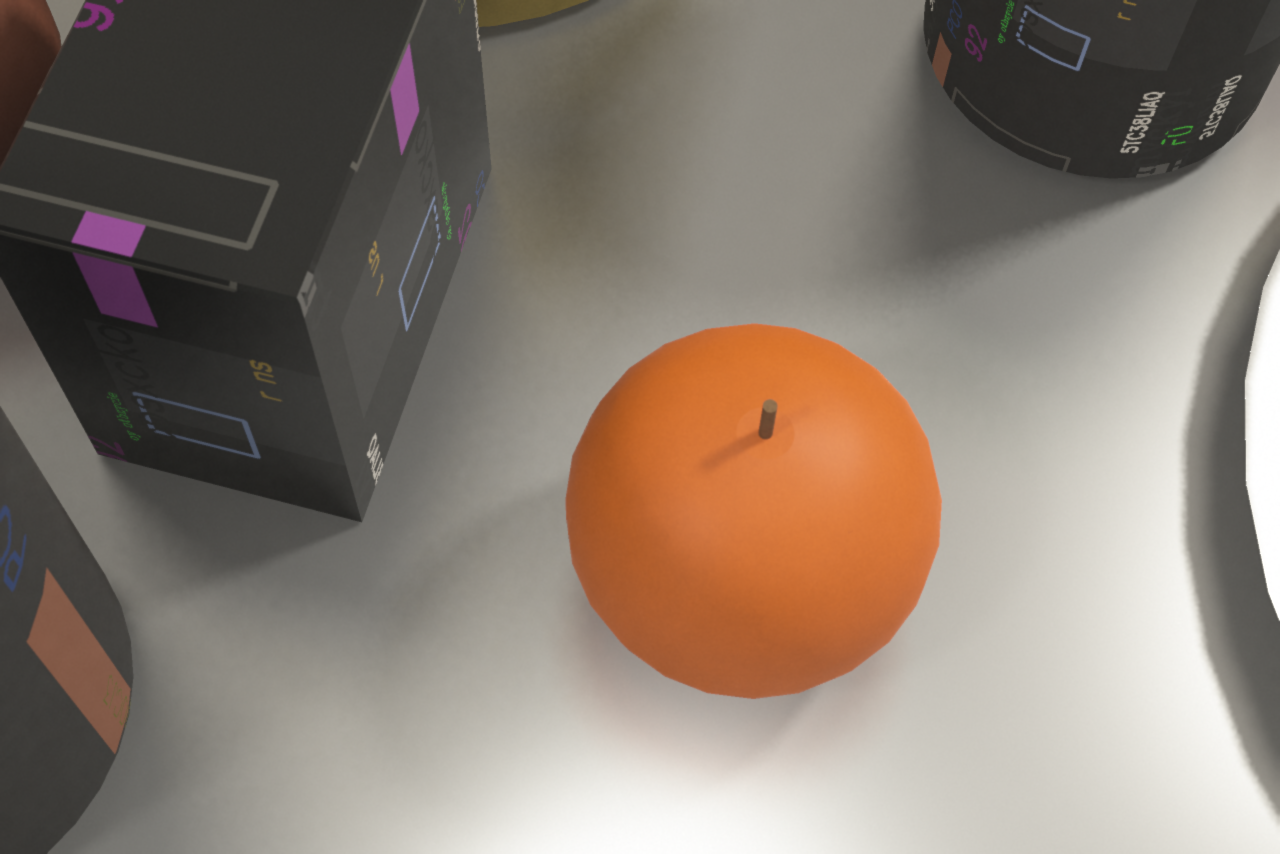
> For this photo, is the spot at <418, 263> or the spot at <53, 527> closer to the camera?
The spot at <53, 527>
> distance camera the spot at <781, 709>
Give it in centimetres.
Approximately 36.7 cm
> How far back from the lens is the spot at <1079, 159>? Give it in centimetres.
Approximately 41.2 cm
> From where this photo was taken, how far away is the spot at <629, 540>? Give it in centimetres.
Approximately 32.6 cm
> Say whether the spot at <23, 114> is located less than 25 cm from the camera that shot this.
No
